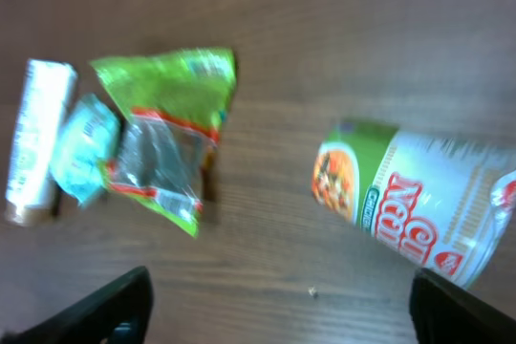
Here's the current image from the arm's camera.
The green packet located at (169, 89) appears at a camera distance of 0.287 m.
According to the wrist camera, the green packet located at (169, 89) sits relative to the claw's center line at 0.021 m up.
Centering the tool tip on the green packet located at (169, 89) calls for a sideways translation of 0.104 m to the left.
